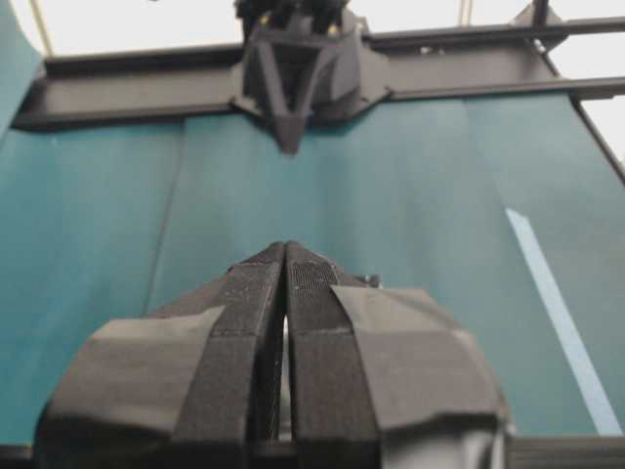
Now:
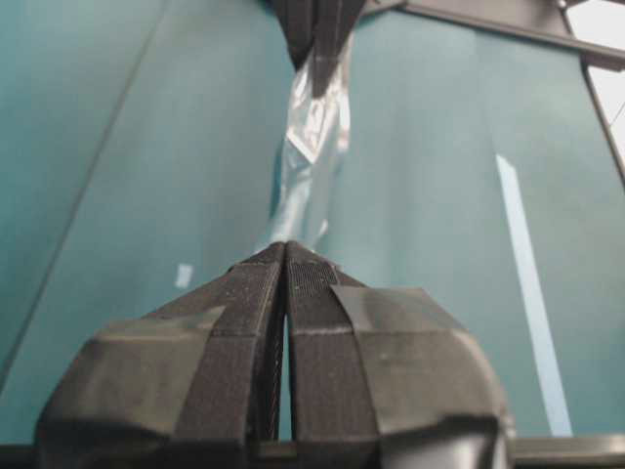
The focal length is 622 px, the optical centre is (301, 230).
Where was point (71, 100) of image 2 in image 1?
[115, 258]
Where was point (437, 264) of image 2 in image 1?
[468, 327]
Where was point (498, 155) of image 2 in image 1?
[508, 209]
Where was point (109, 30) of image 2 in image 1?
[137, 188]
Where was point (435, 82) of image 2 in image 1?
[434, 157]
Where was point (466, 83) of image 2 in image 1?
[463, 150]
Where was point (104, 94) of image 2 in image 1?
[141, 246]
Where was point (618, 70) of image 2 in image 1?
[610, 97]
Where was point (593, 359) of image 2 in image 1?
out of view
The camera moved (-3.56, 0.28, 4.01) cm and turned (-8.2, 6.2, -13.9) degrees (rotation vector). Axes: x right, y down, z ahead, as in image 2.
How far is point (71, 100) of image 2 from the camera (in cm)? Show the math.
Match in image 1: (115, 258)
Lens distortion: small
Corrected for the turn = (115, 258) rotated by (8.2, -6.2, 13.9) degrees = (47, 113)
Shift in x = 47 - 71 = -24 px
Pixels from centre = 47 - 301 = -254 px
Depth = (focal length * move right - pixels from centre * move ahead) / shift = (622 * (-3.56) - (-254) * 4.01) / (-24) = (-2214.32 - (-1018.54)) / (-24) = -1195.78 / (-24) = 49.8 cm
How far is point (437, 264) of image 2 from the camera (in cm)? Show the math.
Match in image 1: (468, 327)
Lens distortion: small
Corrected for the turn = (468, 327) rotated by (8.2, -6.2, 13.9) degrees = (380, 265)
Shift in x = 380 - 437 = -57 px
Pixels from centre = 380 - 301 = 79 px
Depth = (focal length * move right - pixels from centre * move ahead) / shift = (622 * (-3.56) - 79 * 4.01) / (-57) = (-2214.32 - 316.79) / (-57) = -2531.11 / (-57) = 44.4 cm
